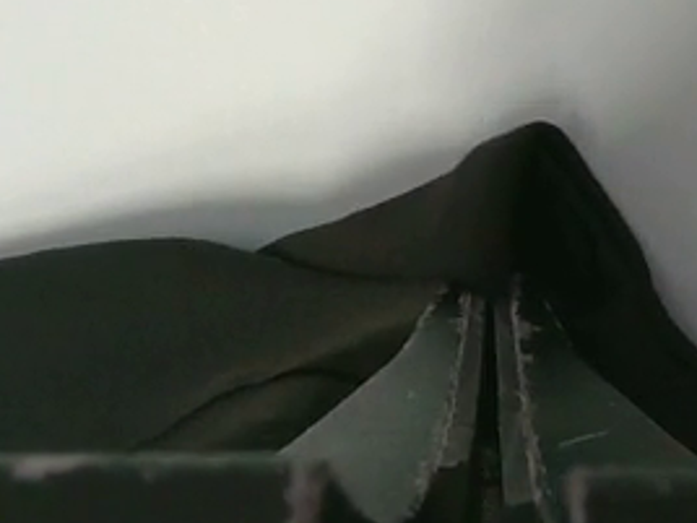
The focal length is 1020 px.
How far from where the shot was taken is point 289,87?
201mm

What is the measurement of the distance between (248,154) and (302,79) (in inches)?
0.98

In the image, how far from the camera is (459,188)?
170mm

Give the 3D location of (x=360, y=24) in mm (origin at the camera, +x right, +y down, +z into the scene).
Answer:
(2, -44, 183)

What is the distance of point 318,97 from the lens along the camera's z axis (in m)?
0.20

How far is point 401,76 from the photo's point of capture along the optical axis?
181 millimetres

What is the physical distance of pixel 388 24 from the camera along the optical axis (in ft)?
0.59

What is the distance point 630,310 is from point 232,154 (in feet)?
0.32

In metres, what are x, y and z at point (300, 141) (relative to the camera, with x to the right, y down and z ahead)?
(-0.010, -0.024, 0.203)

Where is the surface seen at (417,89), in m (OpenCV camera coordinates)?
(0.012, -0.031, 0.180)

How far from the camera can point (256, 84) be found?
0.21 meters

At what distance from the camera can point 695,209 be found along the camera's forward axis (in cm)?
15.2

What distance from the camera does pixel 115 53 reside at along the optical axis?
0.764 feet

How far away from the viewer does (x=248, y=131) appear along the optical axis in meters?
0.21

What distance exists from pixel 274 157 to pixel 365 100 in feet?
0.10
